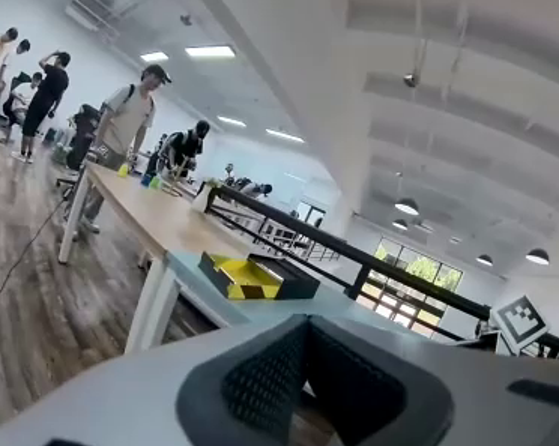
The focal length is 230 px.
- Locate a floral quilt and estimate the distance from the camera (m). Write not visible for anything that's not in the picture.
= not visible
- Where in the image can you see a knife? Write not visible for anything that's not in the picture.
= not visible
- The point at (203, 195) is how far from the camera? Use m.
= 1.61
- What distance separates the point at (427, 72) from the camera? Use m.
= 2.37
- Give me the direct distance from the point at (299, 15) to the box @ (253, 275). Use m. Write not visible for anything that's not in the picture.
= 2.31
